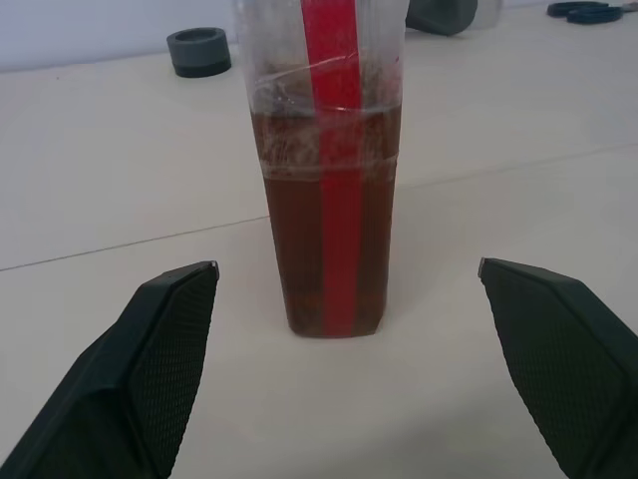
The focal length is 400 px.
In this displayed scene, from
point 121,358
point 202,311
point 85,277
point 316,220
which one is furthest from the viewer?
point 85,277

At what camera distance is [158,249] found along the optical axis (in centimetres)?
21.7

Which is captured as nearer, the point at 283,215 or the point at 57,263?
the point at 283,215

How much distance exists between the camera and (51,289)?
19.9 cm

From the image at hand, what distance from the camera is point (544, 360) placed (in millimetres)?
76

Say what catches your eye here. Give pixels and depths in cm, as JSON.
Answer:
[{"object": "drink", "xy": [300, 250], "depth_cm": 13.6}]

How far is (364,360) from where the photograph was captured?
153mm

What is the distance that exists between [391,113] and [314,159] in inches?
1.03

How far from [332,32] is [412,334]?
114 mm

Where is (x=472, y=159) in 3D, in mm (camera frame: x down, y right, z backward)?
(-56, 102, -266)

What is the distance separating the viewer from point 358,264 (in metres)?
0.14

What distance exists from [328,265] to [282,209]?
27 mm

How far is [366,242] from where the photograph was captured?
135 millimetres

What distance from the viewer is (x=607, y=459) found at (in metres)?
0.06

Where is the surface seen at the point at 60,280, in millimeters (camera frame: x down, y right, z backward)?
(20, -135, -203)

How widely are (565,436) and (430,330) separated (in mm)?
90

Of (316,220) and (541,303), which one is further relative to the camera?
(316,220)

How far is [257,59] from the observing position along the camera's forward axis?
0.11 metres
